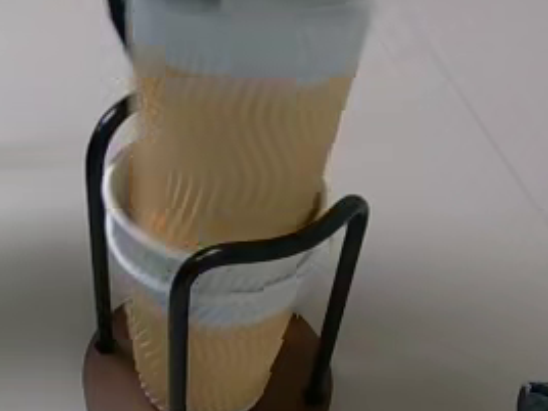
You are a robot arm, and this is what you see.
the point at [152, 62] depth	8.7 inches
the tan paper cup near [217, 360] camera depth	10.4 inches
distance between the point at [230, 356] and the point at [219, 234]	1.8 inches
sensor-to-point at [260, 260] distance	8.9 inches
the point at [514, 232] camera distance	16.9 inches
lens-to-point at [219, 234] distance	9.6 inches
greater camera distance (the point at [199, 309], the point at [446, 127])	The point at [446, 127]
